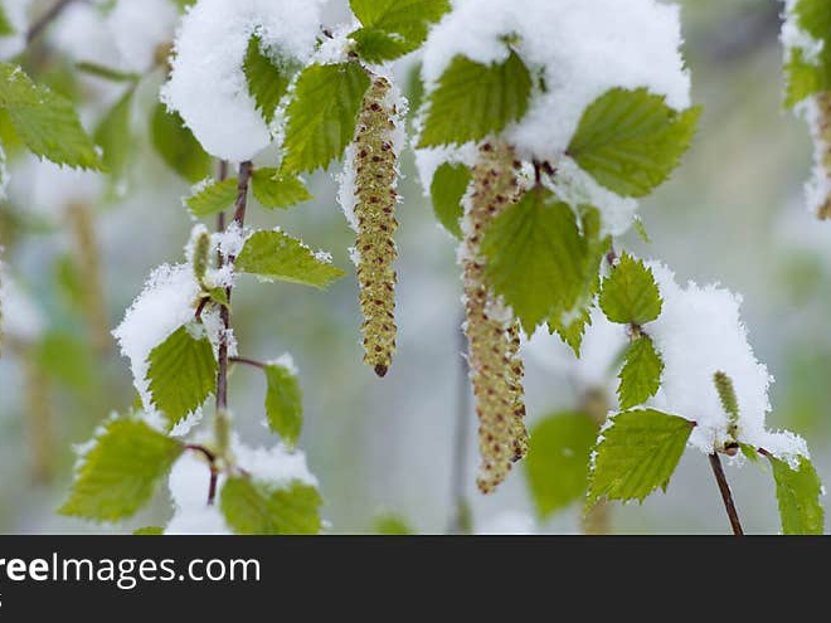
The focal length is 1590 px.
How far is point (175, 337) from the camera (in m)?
0.32
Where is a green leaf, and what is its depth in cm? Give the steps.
Position in the image: (537, 258)
Endpoints: (529, 190), (544, 320)
Apparent size = √((544 − 529)² + (320 − 190)²) = 131 px
True size ≈ 2.3 cm
Depth = focal length × true size ÷ apparent size = 1590 × 2.3 ÷ 131 = 27.9 cm
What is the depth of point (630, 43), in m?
0.30
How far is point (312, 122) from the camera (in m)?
0.30
